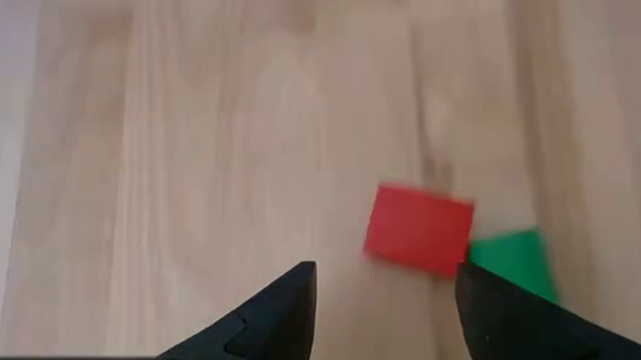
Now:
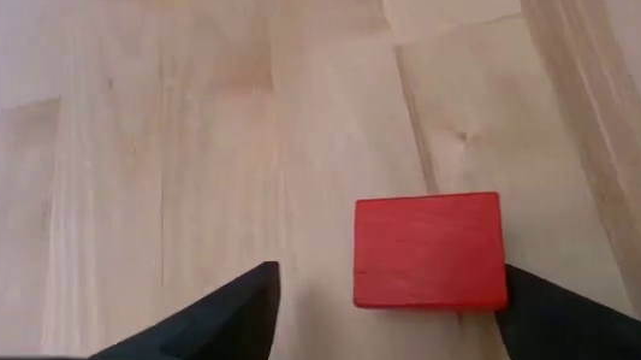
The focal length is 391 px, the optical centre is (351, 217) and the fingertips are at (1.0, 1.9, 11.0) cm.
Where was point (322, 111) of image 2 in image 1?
[349, 65]
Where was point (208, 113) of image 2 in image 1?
[261, 48]
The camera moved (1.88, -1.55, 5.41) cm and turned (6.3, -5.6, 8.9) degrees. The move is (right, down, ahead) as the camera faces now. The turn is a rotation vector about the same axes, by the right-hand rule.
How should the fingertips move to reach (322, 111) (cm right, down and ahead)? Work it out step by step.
Match in image 1: (349, 65)
Lens distortion: small
With the camera's turn undone = (349, 65) rotated by (-6.3, 5.6, -8.9) degrees = (367, 111)
Disparity in x = 367 - 322 = 45 px
Pixels from centre = 367 - 351 = 16 px
Depth = (focal length * move right - pixels from centre * move ahead) / disparity = (391 * 1.88 - 16 * 5.41) / 45 = (735.08 - 86.56) / 45 = 648.52 / 45 = 14.4 cm
Right of the camera = (x - centre x) * depth / focal length = (322 - 351) * 14.4 / 391 = -1.1 cm
Down from the camera = (y - centre y) * depth / focal length = (111 - 217) * 14.4 / 391 = -3.9 cm
From the fingertips = (right, down, depth) - fingertips = (-1.1, -3.9, 14.4) - (1.0, 1.9, 11.0) = (-2.1, -5.8, 3.4) cm
Between the fingers? no
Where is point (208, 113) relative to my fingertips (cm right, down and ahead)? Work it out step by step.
Match in image 1: (261, 48)
Lens distortion: small
With the camera's turn undone = (261, 48) rotated by (-6.3, 5.6, -8.9) degrees = (283, 111)
Disparity in x = 283 - 208 = 75 px
Pixels from centre = 283 - 351 = -68 px
Depth = (focal length * move right - pixels from centre * move ahead) / disparity = (391 * 1.88 - (-68) * 5.41) / 75 = (735.08 - (-367.88)) / 75 = 1102.96 / 75 = 14.7 cm
Right of the camera = (x - centre x) * depth / focal length = (208 - 351) * 14.7 / 391 = -5.4 cm
Down from the camera = (y - centre y) * depth / focal length = (113 - 217) * 14.7 / 391 = -3.9 cm
From the fingertips = (right, down, depth) - fingertips = (-5.4, -3.9, 14.7) - (1.0, 1.9, 11.0) = (-6.4, -5.8, 3.7) cm
Between the fingers? no
